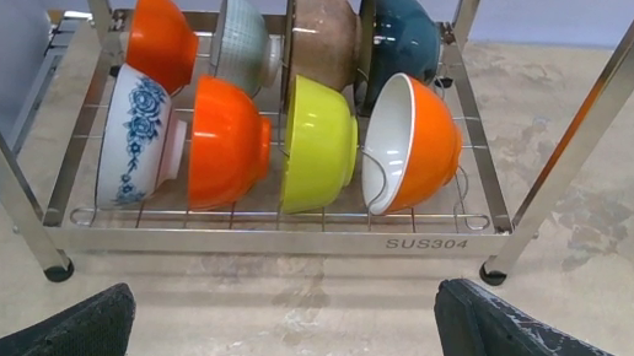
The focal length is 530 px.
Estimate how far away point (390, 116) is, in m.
0.453
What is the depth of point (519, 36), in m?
0.719
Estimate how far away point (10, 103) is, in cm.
57.3
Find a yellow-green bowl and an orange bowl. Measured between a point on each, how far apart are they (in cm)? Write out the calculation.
Yellow-green bowl: pixel (322, 122), depth ≈ 38.8 cm
Orange bowl: pixel (231, 129), depth ≈ 39.2 cm
Difference across the image ≈ 6.8 cm
Depth difference = 39.2 - 38.8 = 0.4 cm
Distance = sqrt(difference across the image^2 + depth difference^2) = sqrt(6.8^2 + 0.4^2) = 6.8 cm
